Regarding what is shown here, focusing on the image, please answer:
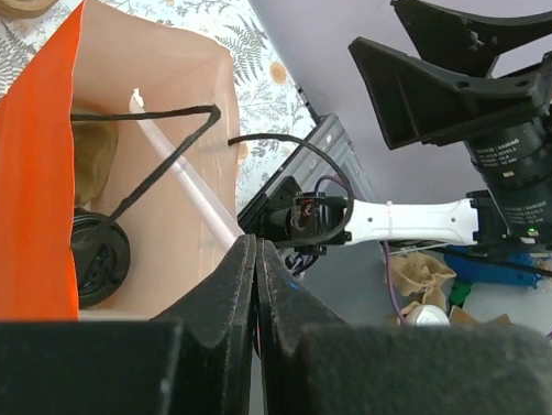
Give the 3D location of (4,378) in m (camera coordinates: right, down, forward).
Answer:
(-0.020, 0.013, 0.031)

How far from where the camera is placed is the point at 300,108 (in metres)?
0.79

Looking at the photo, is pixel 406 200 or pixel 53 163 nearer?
pixel 53 163

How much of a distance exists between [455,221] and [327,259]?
0.860 ft

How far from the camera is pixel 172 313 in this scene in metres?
0.08

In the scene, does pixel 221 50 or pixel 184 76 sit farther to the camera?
pixel 184 76

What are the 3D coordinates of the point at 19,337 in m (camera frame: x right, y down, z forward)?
(-0.020, 0.010, 0.033)

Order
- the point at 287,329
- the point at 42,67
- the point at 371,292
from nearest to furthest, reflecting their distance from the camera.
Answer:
the point at 287,329, the point at 42,67, the point at 371,292

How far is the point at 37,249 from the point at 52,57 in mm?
125

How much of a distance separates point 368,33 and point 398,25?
2.02 inches

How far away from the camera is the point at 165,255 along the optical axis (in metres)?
0.36

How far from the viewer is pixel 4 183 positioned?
355 millimetres

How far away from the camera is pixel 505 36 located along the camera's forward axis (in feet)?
1.08

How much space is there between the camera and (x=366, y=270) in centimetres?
88.8

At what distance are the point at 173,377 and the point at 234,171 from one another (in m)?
0.30

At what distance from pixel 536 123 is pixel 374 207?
0.31 meters

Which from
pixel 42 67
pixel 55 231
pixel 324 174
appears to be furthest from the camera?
pixel 324 174

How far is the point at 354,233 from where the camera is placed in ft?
1.92

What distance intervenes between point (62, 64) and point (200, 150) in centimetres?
12.6

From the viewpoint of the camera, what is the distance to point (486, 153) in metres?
0.32

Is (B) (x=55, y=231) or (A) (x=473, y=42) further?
(A) (x=473, y=42)

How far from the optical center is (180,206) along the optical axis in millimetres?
361

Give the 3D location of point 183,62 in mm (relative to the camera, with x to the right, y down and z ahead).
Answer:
(-73, -114, 332)
